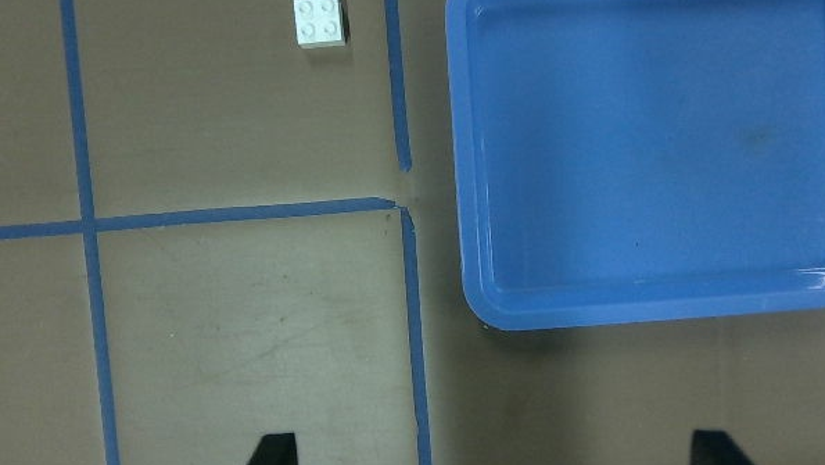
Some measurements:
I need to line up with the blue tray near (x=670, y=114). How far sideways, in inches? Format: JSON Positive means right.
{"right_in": 6.2}
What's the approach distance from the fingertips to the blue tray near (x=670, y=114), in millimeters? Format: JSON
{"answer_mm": 342}
